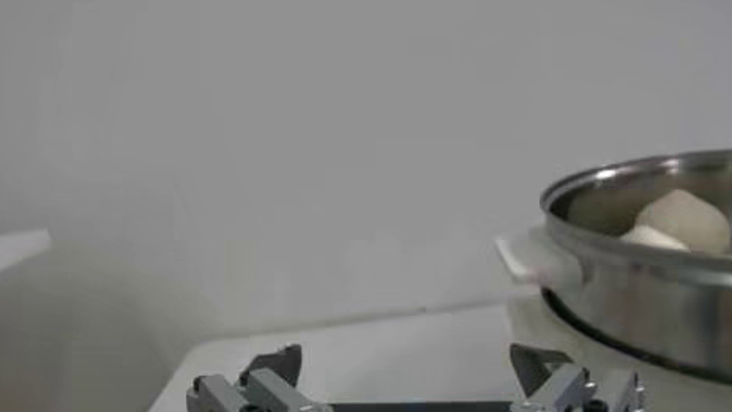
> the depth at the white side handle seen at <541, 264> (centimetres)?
34.9 cm from the camera.
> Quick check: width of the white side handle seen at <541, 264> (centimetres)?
4.1 cm or so.
